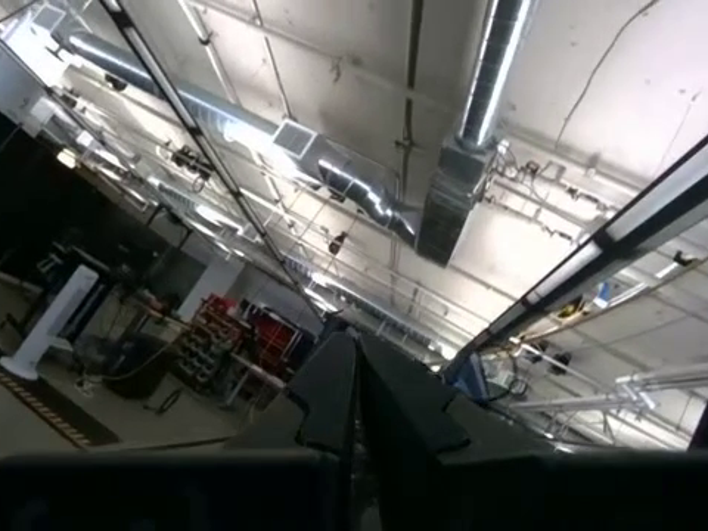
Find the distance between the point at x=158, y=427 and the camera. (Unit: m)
3.862 meters.
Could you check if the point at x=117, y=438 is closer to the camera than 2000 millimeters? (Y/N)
N.
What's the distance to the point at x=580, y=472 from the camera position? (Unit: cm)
3.6 centimeters.
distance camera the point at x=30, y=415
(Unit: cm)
275.0 centimeters.
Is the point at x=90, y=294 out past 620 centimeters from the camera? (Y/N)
N.
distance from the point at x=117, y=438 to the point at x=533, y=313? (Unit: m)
2.938 meters.
